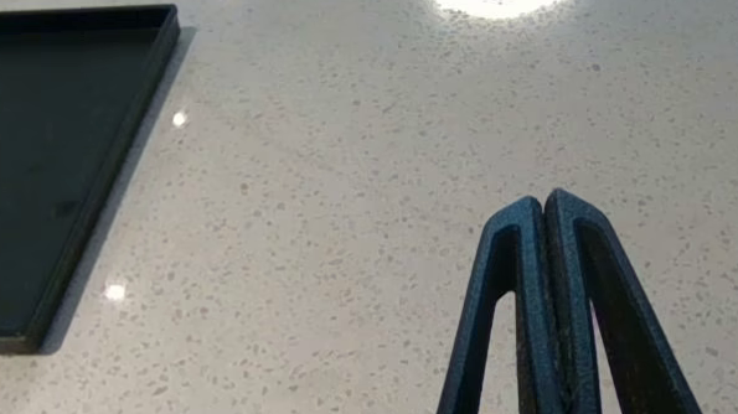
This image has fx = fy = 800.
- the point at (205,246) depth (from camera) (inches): 15.1
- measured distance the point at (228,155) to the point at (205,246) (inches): 2.4
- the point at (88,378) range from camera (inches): 13.5
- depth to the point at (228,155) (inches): 16.8
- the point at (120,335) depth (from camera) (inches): 14.0
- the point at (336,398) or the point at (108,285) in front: point at (336,398)
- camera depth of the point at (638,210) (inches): 14.0
